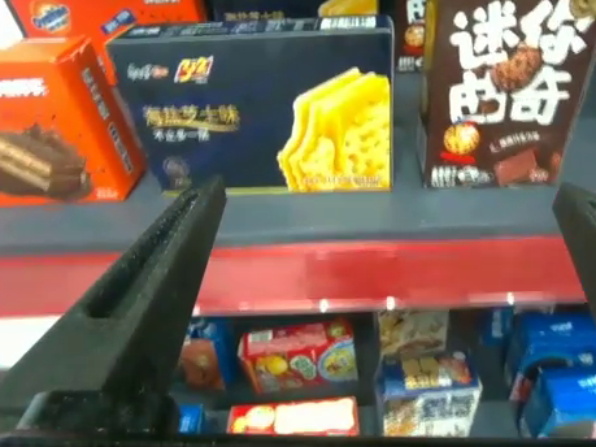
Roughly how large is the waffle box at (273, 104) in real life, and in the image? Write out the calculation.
Real size ≈ 16.0 cm
Endpoints: (130, 108), (391, 102)
Size in pixels = √((391 − 130)² + (108 − 102)²) = 261 px
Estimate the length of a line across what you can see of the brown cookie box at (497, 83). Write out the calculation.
Real size ≈ 9.4 cm
Endpoints: (425, 83), (586, 83)
Size in pixels = 586 − 425 = 161 px
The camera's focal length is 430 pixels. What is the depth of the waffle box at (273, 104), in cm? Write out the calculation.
Depth = focal length × real size ÷ size in pixels = 430 × 16.0 ÷ 261 = 26.4 cm
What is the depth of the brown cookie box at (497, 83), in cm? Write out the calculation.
Depth = focal length × real size ÷ size in pixels = 430 × 9.4 ÷ 161 = 25.1 cm
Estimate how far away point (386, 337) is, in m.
0.611
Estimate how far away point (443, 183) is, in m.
0.291
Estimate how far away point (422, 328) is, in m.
0.607
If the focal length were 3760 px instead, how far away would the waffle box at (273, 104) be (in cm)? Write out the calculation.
Depth = focal length × real size ÷ size in pixels = 3760 × 16.0 ÷ 261 = 230.5 cm
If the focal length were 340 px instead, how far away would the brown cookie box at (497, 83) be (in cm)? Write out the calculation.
Depth = focal length × real size ÷ size in pixels = 340 × 9.4 ÷ 161 = 19.9 cm
